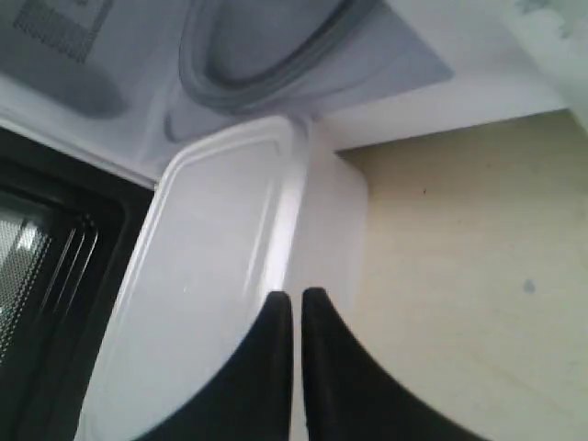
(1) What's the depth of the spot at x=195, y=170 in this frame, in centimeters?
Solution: about 25.3 centimeters
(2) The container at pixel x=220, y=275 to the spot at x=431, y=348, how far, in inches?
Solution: about 3.6 inches
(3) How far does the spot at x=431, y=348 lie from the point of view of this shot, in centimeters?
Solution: about 18.4 centimeters
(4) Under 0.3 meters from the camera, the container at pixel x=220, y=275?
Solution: yes
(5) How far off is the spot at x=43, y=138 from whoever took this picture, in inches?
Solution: about 13.0 inches
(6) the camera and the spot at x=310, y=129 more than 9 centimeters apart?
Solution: yes
